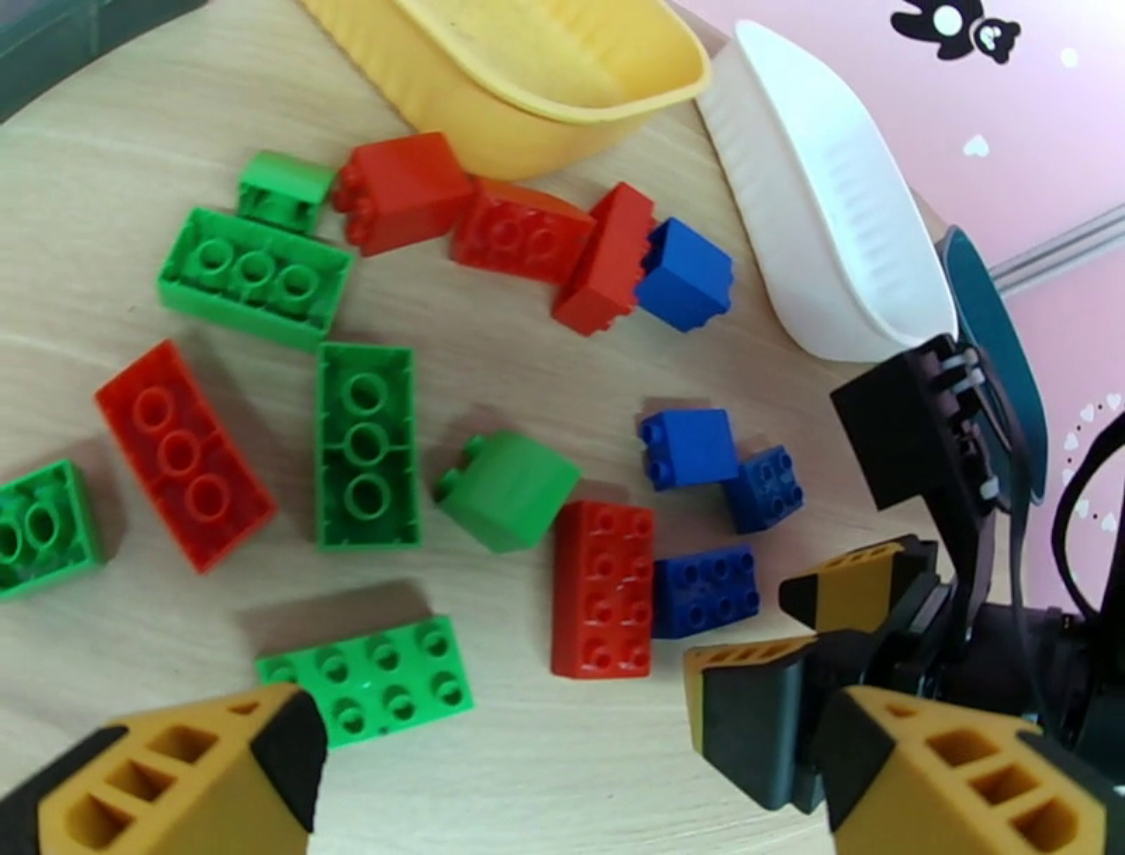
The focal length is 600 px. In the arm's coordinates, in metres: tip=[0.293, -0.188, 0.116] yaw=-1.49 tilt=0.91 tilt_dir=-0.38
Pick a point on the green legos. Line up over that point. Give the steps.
Green legos: at (363, 682)
Going straight down, the gripper lands at: (427, 678)
Offset right in the image ≈ -0.019 m
Offset up in the image ≈ -0.001 m
Image right, in the arm's axes = (cos(yaw), sin(yaw)) = (cos(-1.49), sin(-1.49)) = (0.081, -0.997)
Image up, in the arm's axes = (-sin(yaw), cos(yaw)) = (0.997, 0.081)
Move = offset right · image right + offset up · image up = -0.019 · (0.081, -0.997) + (-0.001) · (0.997, 0.081) = (-0.003, 0.019) m
New position = tip + move = (0.293, -0.188) + (-0.003, 0.019) = (0.290, -0.169) m
Length of the move = √((-0.003)² + 0.019²) = 0.019 m
Lined up to begin with (within 0.02 m)? 0.019 < 0.02, so yes
